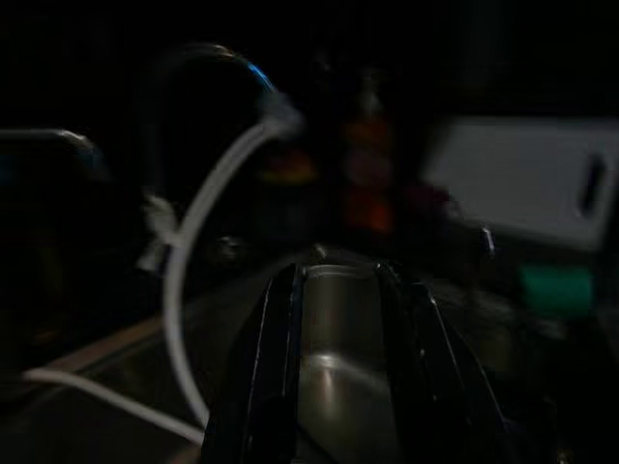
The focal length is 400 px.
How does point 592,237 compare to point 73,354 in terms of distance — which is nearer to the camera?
point 73,354

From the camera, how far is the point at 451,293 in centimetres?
53.2

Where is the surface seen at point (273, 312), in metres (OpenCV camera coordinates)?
(-0.009, 0.018, 0.084)

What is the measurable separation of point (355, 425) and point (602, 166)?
54.9 centimetres

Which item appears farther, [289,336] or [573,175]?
[573,175]

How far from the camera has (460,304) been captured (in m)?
0.519

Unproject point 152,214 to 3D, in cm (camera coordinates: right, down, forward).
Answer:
(-19.8, -1.8, 47.8)

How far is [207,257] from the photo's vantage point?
0.574 m

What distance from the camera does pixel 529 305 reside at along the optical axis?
1.528ft

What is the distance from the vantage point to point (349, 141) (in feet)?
2.120

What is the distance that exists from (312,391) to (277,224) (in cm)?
27.0

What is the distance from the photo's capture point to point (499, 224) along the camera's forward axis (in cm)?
69.5

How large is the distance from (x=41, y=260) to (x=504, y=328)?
524 millimetres

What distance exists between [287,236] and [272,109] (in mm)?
238

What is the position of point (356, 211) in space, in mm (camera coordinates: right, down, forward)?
(75, -30, 674)

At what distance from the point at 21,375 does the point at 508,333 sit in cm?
52.3

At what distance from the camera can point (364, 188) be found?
662 millimetres

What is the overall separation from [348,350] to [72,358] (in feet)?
1.288

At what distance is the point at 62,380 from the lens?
0.378m

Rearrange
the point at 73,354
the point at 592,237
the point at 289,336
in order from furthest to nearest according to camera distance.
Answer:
1. the point at 592,237
2. the point at 73,354
3. the point at 289,336

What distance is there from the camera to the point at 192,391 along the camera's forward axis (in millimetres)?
344

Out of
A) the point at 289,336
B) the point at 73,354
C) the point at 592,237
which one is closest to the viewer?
the point at 289,336
